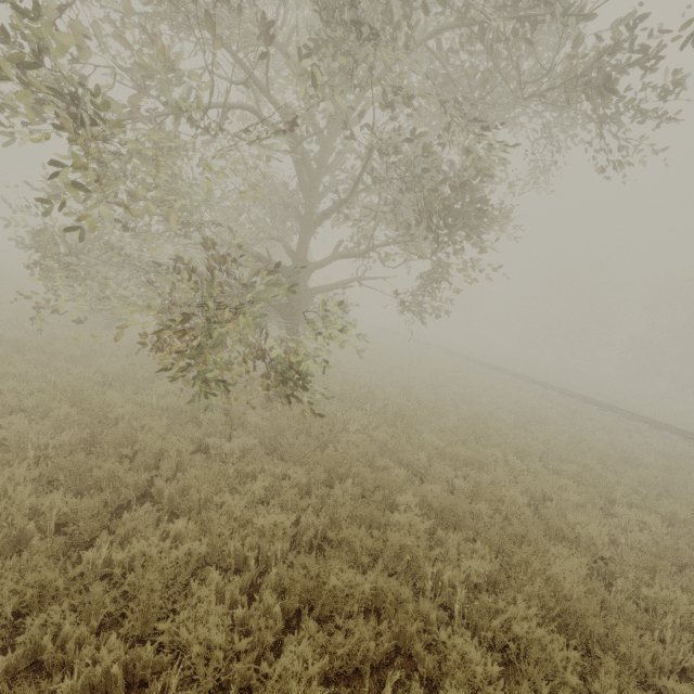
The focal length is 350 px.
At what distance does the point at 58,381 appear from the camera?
815cm

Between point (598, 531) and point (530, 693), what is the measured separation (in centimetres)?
374

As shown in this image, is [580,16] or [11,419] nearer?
[580,16]

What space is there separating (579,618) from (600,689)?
0.98 metres

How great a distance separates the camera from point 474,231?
25.8 ft

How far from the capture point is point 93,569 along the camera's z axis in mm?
3875

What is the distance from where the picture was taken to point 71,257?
7.98 metres

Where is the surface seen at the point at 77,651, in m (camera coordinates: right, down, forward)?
(-2.31, 2.61, 2.98)

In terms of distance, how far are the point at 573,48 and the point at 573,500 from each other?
860cm

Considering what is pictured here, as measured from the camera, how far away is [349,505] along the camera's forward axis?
227 inches

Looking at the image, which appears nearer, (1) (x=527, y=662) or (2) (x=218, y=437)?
(1) (x=527, y=662)

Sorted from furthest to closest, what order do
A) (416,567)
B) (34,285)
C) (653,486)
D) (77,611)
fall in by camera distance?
(34,285)
(653,486)
(416,567)
(77,611)

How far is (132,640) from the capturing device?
11.1ft

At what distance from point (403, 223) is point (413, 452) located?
5.36 m

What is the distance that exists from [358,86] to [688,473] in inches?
629

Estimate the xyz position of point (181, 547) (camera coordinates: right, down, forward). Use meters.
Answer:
(-1.93, 2.34, 4.06)

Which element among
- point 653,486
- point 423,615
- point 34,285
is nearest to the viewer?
point 423,615

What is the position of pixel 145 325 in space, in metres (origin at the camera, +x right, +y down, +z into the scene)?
(-3.18, -0.33, 5.48)

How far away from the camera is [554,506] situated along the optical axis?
24.4 ft

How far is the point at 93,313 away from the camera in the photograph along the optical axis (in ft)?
44.9

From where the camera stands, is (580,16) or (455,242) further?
(455,242)
